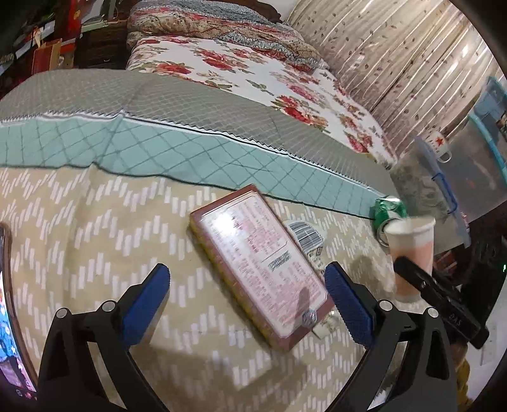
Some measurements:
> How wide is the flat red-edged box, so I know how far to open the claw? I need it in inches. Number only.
2.4
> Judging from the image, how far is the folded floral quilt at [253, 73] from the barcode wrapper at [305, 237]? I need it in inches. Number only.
29.9
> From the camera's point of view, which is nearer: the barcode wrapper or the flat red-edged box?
flat red-edged box
